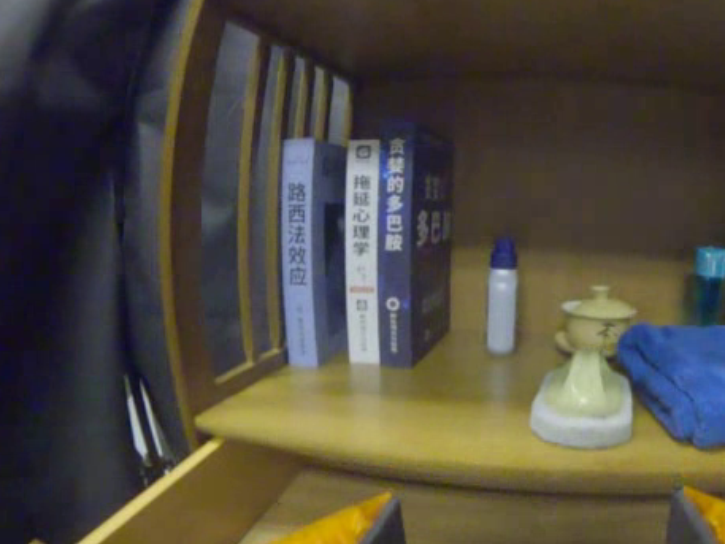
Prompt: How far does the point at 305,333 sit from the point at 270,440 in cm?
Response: About 17.2 cm.

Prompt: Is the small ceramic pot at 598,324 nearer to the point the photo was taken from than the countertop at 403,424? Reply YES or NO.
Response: NO

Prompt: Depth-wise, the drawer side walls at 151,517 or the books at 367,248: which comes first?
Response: The drawer side walls sits closer.

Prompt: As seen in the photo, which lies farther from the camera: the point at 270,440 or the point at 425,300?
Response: The point at 425,300 is more distant.

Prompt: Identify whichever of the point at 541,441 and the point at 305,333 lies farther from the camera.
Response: The point at 305,333 sits farther back.

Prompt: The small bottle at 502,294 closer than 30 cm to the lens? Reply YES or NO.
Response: NO

